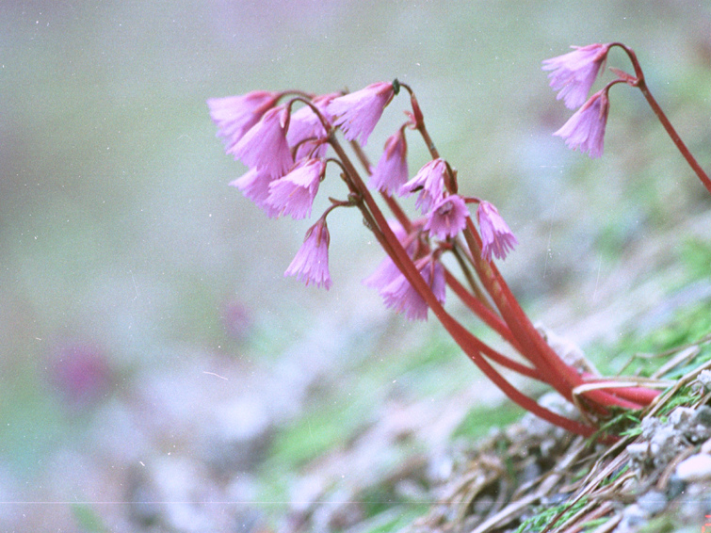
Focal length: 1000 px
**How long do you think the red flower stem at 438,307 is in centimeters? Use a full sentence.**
The length of the red flower stem at 438,307 is about 7.5 centimetres.

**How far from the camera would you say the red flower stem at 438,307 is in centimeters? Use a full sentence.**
The scene depth at the red flower stem at 438,307 is 19.3 centimetres.

